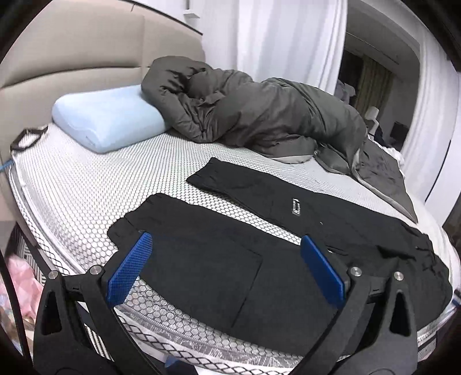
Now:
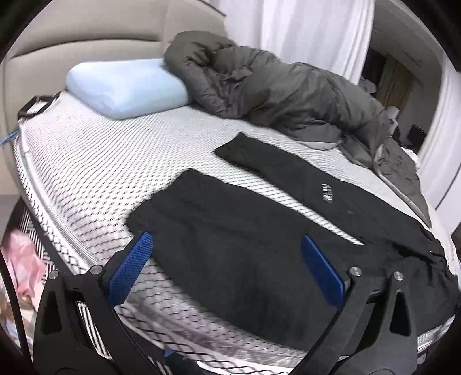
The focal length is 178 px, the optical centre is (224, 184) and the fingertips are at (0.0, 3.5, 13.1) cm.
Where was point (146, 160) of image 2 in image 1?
[126, 191]
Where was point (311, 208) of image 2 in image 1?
[277, 225]
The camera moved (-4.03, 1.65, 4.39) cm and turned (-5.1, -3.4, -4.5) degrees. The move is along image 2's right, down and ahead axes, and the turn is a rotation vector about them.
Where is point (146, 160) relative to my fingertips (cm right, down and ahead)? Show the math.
In image 1: (126, 191)
Lens distortion: too large to triangulate
Depth ~ 30.1 cm
Right of the camera ~ -14.3 cm
Down from the camera ~ -4.3 cm
From the fingertips = (right, down, depth) - fingertips = (-14.3, -4.3, 30.1) - (0.0, 3.5, 13.1) = (-14.3, -7.8, 17.0) cm
Would the fingertips close on that exact spot? no
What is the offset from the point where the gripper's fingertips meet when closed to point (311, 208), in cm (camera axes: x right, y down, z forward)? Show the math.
In image 1: (277, 225)
Lens distortion: too large to triangulate
Depth ~ 31.9 cm
Right of the camera ~ 17.1 cm
Down from the camera ~ 4.9 cm
From the fingertips = (right, down, depth) - fingertips = (17.1, 4.9, 31.9) - (0.0, 3.5, 13.1) = (17.1, 1.4, 18.8) cm
Would the fingertips close on that exact spot? no
